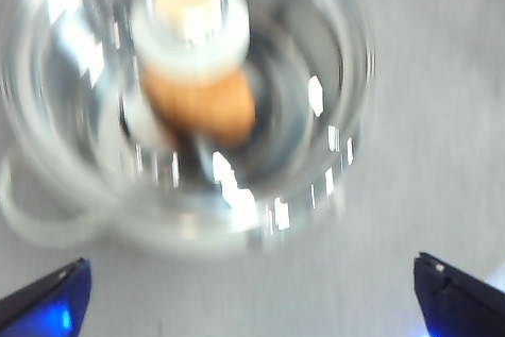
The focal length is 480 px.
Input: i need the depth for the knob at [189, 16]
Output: 0.261 m.
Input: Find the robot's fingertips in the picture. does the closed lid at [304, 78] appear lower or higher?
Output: Higher.
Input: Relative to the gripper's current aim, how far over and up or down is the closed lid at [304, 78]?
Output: Right: 0.043 m / up: 0.003 m.
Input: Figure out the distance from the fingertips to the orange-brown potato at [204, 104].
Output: 0.246 m.
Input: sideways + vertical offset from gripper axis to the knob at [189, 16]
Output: Left: 0.035 m / up: 0.059 m.
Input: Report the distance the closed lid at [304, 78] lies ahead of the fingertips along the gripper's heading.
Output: 0.313 m.
